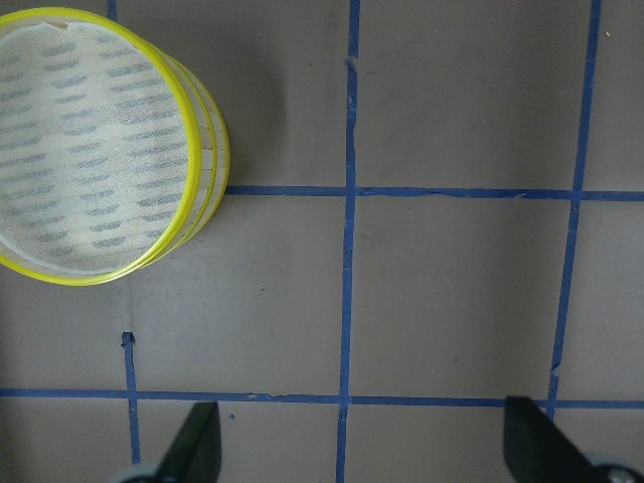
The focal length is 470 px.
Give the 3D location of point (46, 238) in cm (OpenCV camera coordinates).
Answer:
(-24.6, -0.2, 41.4)

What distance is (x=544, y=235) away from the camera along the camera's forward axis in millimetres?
490

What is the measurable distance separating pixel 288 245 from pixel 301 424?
20.9cm

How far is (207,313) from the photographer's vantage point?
51.6cm

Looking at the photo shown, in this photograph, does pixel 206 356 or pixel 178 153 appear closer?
pixel 178 153

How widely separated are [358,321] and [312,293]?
2.35 inches

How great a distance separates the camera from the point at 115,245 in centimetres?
41.4

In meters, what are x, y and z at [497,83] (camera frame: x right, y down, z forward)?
(0.172, -0.157, 0.464)

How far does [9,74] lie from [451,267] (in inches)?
17.47

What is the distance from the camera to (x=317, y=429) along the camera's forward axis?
21.14 inches

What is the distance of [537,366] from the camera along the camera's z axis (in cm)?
51.6

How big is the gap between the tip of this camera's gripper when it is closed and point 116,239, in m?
0.325

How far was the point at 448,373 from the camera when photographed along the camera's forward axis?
1.709 ft

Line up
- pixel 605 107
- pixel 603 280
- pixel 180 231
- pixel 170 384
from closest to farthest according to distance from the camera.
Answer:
1. pixel 180 231
2. pixel 605 107
3. pixel 603 280
4. pixel 170 384

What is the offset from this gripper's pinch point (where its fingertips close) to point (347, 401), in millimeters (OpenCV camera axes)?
(15, 124, 370)

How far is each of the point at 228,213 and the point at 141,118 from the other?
136 mm

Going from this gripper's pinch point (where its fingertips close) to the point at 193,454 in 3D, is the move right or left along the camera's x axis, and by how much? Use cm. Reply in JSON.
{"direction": "left", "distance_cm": 4.4}

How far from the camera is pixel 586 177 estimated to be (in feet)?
1.568

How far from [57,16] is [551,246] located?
1.623 feet

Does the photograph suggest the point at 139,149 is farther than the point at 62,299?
No

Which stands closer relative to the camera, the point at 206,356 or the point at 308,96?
the point at 308,96

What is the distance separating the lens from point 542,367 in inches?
20.33

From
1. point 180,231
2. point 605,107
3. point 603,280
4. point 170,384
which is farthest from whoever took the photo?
point 170,384

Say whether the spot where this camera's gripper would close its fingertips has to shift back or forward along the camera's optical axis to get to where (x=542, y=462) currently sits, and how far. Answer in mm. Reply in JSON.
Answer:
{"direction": "back", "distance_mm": 42}

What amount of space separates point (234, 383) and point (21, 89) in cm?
35.5

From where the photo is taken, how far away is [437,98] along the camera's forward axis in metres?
0.468

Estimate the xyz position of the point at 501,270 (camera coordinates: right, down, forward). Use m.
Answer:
(0.189, 0.030, 0.498)
